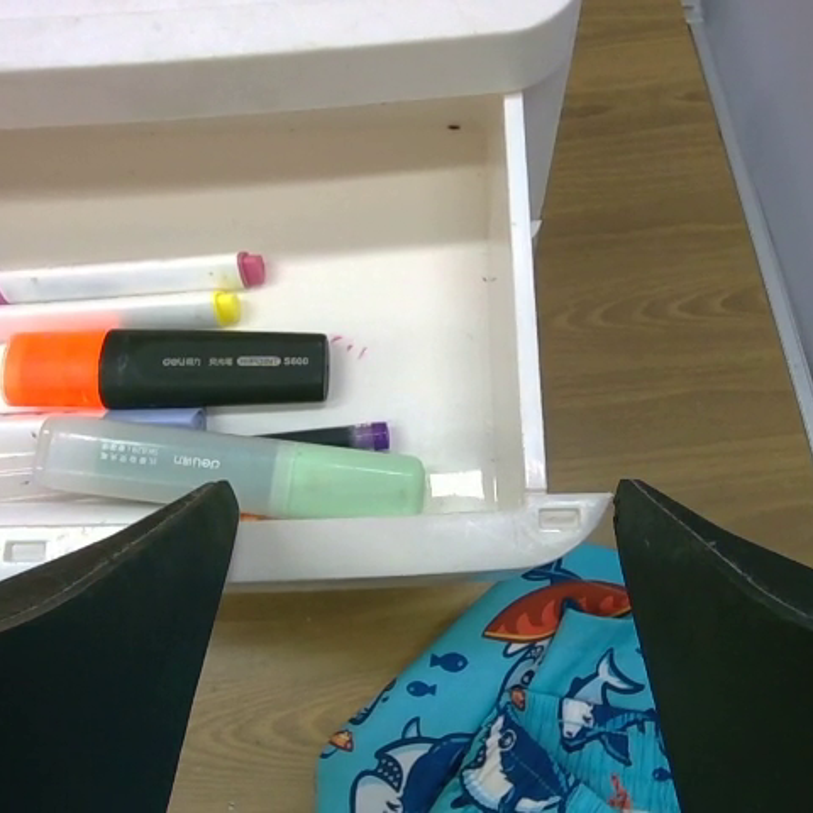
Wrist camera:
Q1. Is the blue shark-print cloth located at (524,712) or the pink-capped marker located at (215,271) nearer my end effector?
A1. the pink-capped marker

